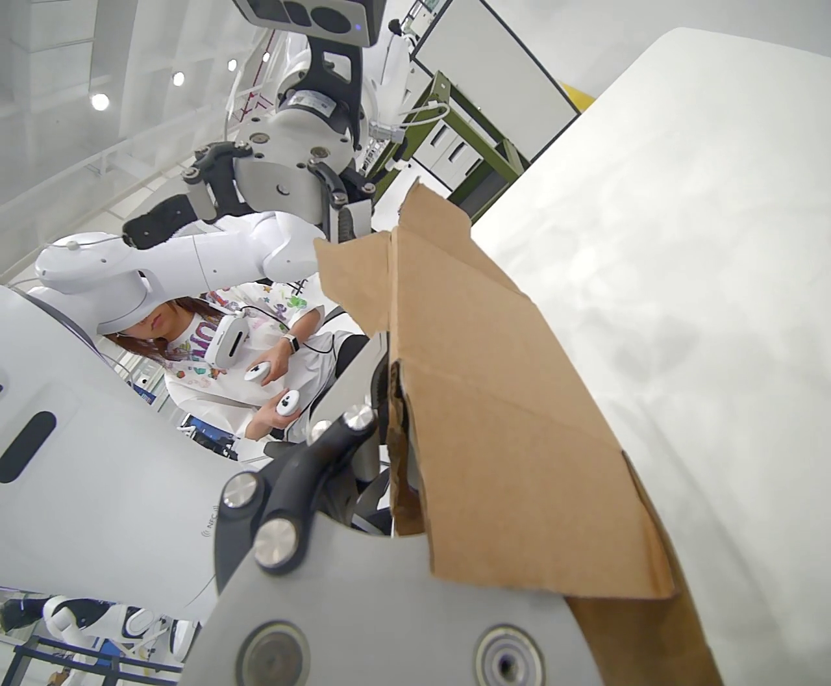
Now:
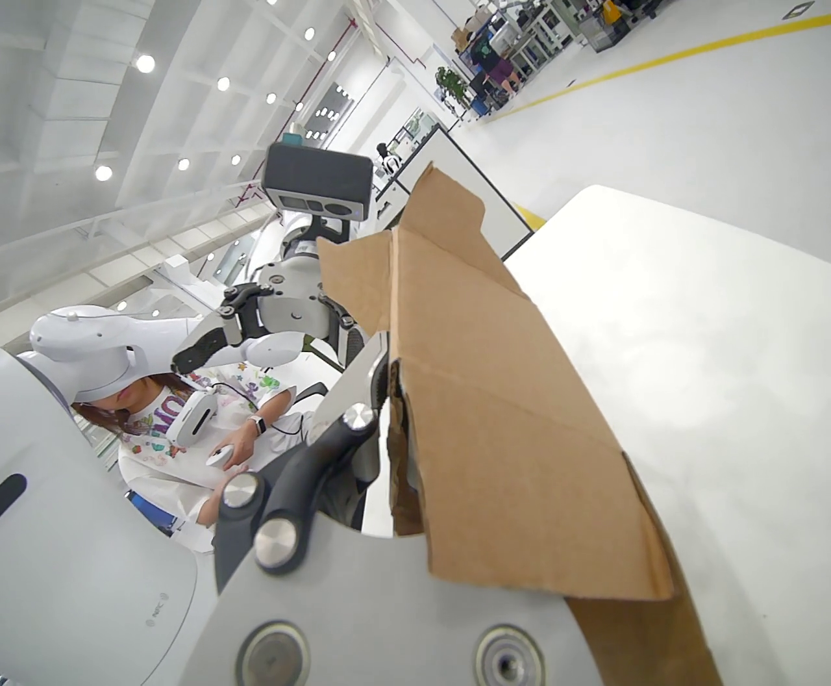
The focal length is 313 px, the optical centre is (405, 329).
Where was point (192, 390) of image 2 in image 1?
[222, 314]
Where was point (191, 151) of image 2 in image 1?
[184, 62]
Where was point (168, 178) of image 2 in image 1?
[166, 97]
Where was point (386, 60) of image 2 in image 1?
out of view
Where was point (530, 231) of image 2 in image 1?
[576, 113]
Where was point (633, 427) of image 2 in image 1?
[736, 332]
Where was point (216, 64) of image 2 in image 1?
out of view
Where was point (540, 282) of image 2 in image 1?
[604, 160]
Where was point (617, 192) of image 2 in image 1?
[710, 32]
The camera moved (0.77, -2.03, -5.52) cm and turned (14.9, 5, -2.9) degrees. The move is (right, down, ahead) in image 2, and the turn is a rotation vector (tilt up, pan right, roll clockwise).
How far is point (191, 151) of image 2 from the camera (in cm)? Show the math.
Match in image 1: (184, 62)
Lens distortion: too large to triangulate
Estimated depth ≈ 503.9 cm
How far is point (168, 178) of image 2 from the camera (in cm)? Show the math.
Match in image 1: (166, 97)
Lens distortion: too large to triangulate
Estimated depth ≈ 500.1 cm
